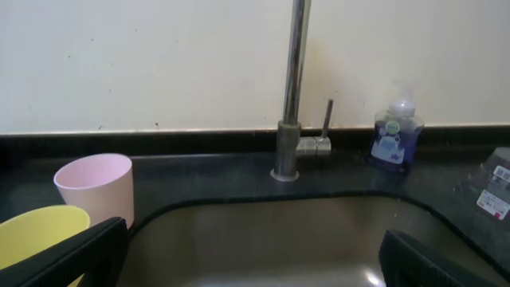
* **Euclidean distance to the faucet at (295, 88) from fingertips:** 31.6 centimetres.
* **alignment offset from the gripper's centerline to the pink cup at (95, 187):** Left 16.7 centimetres, then down 8.9 centimetres.
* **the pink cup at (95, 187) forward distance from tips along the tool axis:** 14.4 centimetres.
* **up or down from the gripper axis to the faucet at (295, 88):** Down.
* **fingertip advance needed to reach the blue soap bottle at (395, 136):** 34.3 centimetres.
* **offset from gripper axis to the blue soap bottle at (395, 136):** Right 24.2 centimetres, then down 12.5 centimetres.
